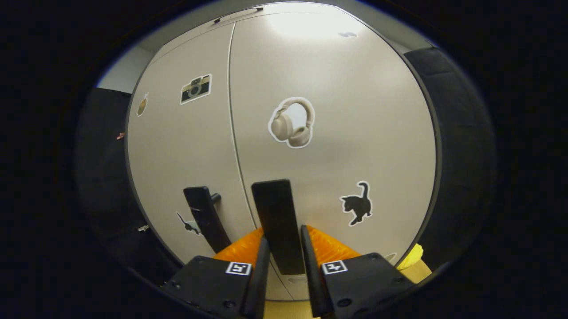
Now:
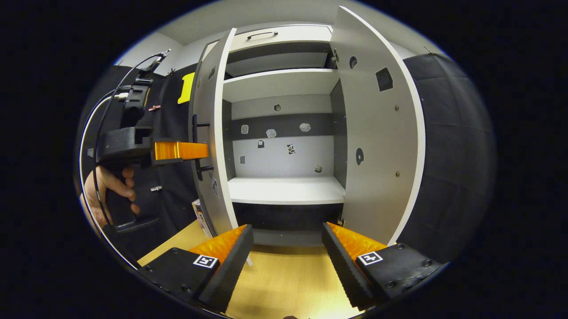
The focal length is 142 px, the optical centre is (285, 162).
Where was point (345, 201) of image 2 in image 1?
hidden
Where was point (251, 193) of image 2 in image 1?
hidden
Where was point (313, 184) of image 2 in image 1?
hidden
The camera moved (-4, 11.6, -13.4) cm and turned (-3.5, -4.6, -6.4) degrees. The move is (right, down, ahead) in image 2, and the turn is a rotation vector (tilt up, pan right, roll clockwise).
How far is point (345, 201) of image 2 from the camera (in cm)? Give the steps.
Match in image 1: hidden, so can't triangulate
Estimated depth ≈ 39.2 cm
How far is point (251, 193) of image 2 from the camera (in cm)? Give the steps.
Match in image 1: hidden, so can't triangulate
Estimated depth ≈ 49.8 cm
